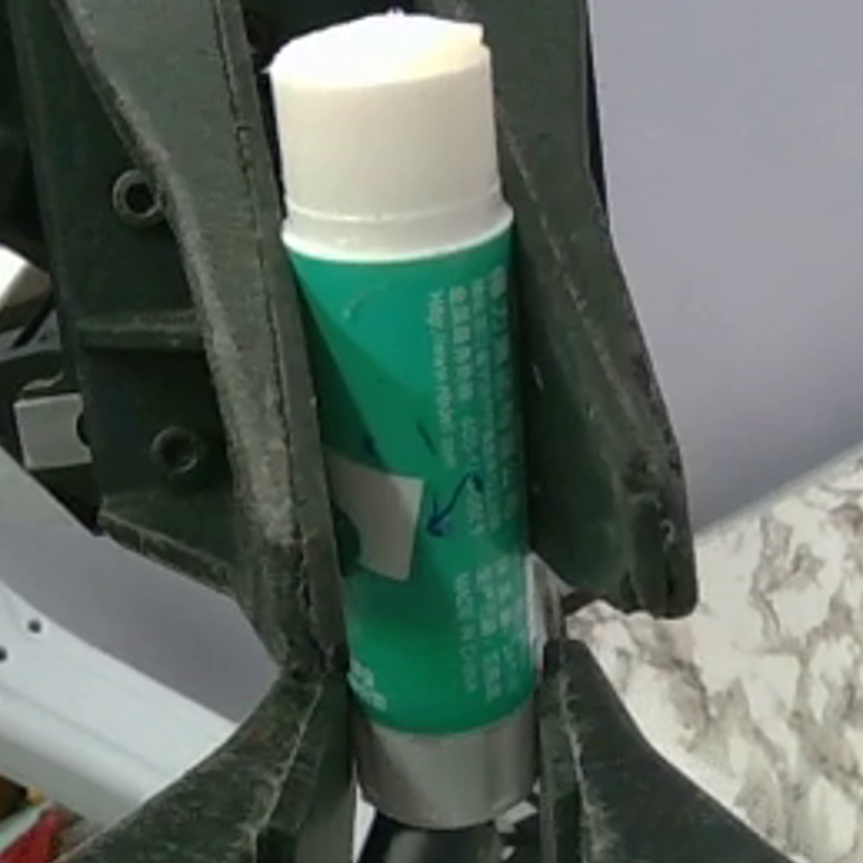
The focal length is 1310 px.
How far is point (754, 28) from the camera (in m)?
0.637
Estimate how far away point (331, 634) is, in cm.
9.3
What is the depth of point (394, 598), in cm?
11.5
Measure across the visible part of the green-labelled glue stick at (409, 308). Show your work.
Real span: about 7.4 cm
Edges: (368, 17), (483, 822)
Span in the image = sqrt((483 - 368)^2 + (822 - 17)^2) = 813 px
